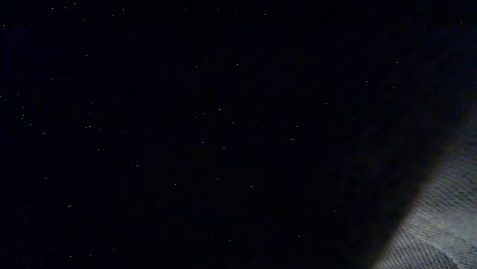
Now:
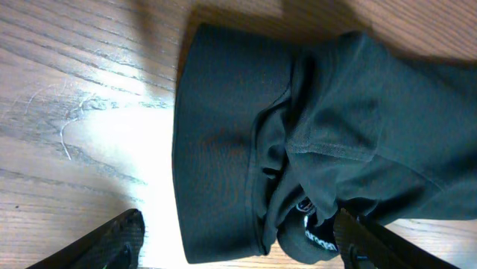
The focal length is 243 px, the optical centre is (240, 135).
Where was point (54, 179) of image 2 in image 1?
out of view
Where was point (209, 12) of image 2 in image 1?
out of view
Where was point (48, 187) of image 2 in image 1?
out of view
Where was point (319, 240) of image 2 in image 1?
out of view
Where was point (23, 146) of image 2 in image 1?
out of view
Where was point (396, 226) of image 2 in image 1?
out of view
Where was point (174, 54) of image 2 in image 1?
out of view
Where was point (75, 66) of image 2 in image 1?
out of view
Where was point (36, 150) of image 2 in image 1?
out of view
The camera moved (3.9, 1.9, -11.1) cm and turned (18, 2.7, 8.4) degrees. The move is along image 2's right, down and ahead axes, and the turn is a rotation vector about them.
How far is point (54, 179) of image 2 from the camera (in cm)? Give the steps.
Match in image 1: out of view, so can't triangulate
Depth by eye ~ 16.8 cm
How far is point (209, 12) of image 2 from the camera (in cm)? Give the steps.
Match in image 1: out of view, so can't triangulate
Depth by eye ~ 14.6 cm
